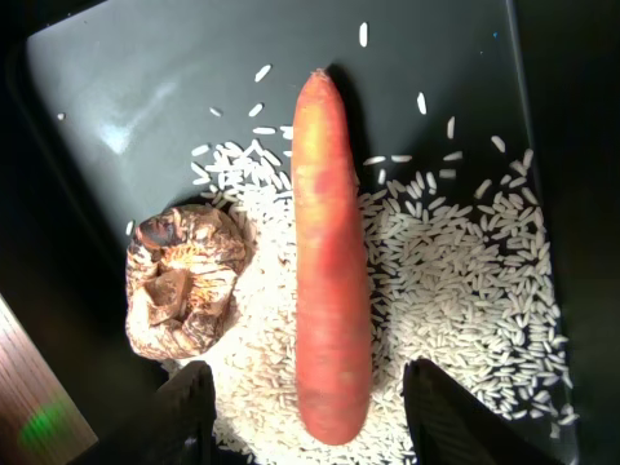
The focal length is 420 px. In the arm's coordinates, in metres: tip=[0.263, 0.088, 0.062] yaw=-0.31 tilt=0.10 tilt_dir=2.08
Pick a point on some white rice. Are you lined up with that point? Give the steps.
White rice: pixel (450, 297)
Spot straight below the gripper: (317, 275)
Error right in the picture: about 0.050 m
Error up in the picture: about -0.016 m
Picture right, in the arm's axes = (cos(yaw), sin(yaw)) = (cos(-0.31), sin(-0.31)) = (0.952, -0.305)
Picture up, in the arm's axes = (-sin(yaw), cos(yaw)) = (0.305, 0.952)
Move = error right * picture right + error up * picture up = 0.050 * (0.952, -0.305) + (-0.016) * (0.305, 0.952) = (0.043, -0.030) m
Goal = tip + move = (0.263, 0.088) + (0.043, -0.030) = (0.306, 0.058) m
Length of the move = sqrt(0.043^2 + (-0.030)^2) = 0.052 m
Lined up (within 0.02 m)? 0.052 >= 0.02, so no
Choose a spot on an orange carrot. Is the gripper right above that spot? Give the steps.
Orange carrot: pixel (331, 257)
Spot straight below the gripper: (317, 275)
Error right in the picture: about 0.004 m
Error up in the picture: about 0.007 m
Picture right, in the arm's axes = (cos(yaw), sin(yaw)) = (cos(-0.31), sin(-0.31)) = (0.952, -0.305)
Picture up, in the arm's axes = (-sin(yaw), cos(yaw)) = (0.305, 0.952)
Move = error right * picture right + error up * picture up = 0.004 * (0.952, -0.305) + 0.007 * (0.305, 0.952) = (0.006, 0.005) m
Goal = tip + move = (0.263, 0.088) + (0.006, 0.005) = (0.269, 0.093) m
Length of the move = sqrt(0.006^2 + 0.005^2) = 0.008 m
Lined up (within 0.02 m)? 0.008 < 0.02, so yes
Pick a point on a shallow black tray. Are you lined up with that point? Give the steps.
Shallow black tray: pixel (150, 78)
Spot straight below the gripper: (317, 275)
Error right in the picture: about -0.059 m
Error up in the picture: about 0.062 m
Picture right, in the arm's axes = (cos(yaw), sin(yaw)) = (cos(-0.31), sin(-0.31)) = (0.952, -0.305)
Picture up, in the arm's axes = (-sin(yaw), cos(yaw)) = (0.305, 0.952)
Move = error right * picture right + error up * picture up = -0.059 * (0.952, -0.305) + 0.062 * (0.305, 0.952) = (-0.037, 0.077) m
Goal = tip + move = (0.263, 0.088) + (-0.037, 0.077) = (0.226, 0.165) m
Length of the move = sqrt((-0.037)^2 + 0.077^2) = 0.085 m
Lined up (within 0.02 m)? 0.085 >= 0.02, so no
